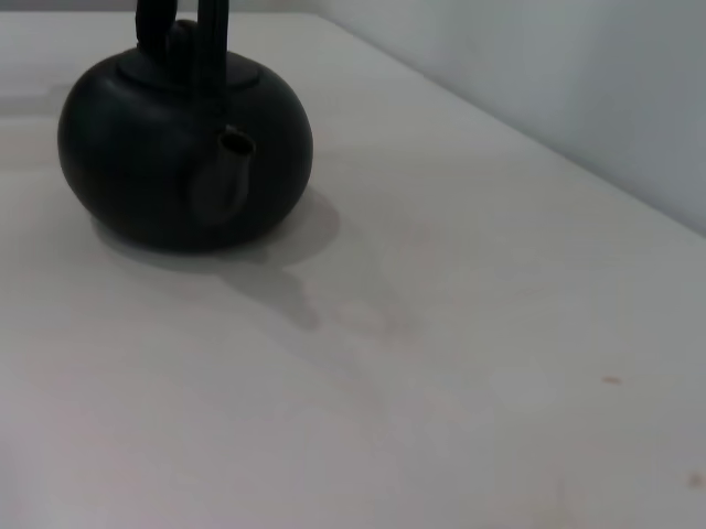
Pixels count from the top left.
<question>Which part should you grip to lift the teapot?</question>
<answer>Its raised top handle</answer>
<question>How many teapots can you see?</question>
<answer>There is one teapot.</answer>
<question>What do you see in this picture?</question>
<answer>A round black teapot with a short spout and a raised handle sits on a white surface, with a plain pale area beyond the surface's edge.</answer>
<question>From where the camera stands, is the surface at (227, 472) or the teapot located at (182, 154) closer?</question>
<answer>the surface at (227, 472)</answer>
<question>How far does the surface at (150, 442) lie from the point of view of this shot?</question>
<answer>around 24.4 centimeters</answer>
